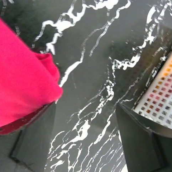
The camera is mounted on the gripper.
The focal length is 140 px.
Horizontally, the shirt at <3, 78> is offset from the gripper to the left.
